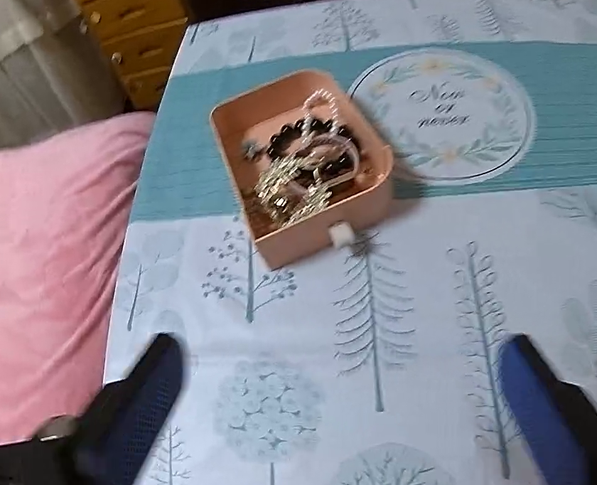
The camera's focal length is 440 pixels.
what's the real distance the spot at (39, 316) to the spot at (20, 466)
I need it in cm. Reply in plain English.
Just about 60.2 centimetres.
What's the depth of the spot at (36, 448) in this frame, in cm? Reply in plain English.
About 6.9 centimetres.
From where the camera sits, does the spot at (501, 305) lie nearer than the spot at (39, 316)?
Yes
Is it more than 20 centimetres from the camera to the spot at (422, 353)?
Yes
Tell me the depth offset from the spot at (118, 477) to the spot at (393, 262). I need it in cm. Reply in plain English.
Something like 28.1 centimetres.
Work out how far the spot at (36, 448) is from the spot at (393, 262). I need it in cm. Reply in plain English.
It's about 31.8 centimetres.
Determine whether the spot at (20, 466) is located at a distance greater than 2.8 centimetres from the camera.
Yes
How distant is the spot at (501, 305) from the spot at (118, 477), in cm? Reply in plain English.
I'd say 31.3 centimetres.
